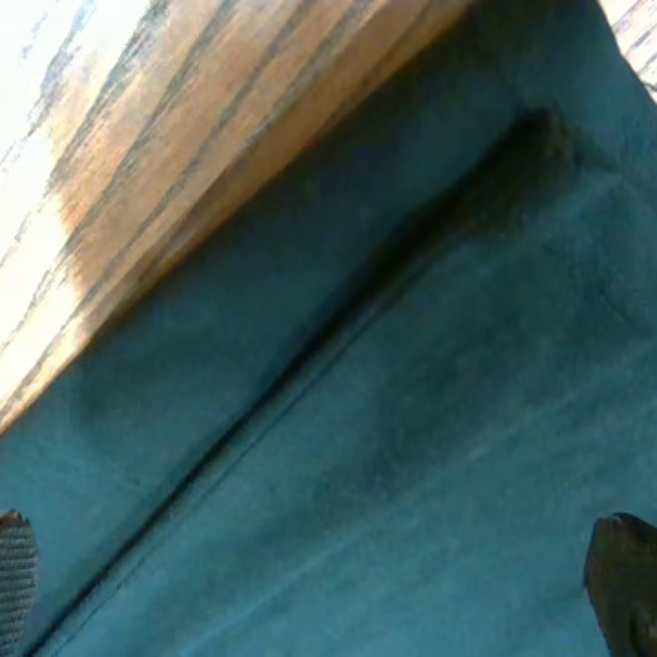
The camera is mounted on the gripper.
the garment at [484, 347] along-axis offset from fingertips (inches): 3
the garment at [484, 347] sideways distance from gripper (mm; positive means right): 45
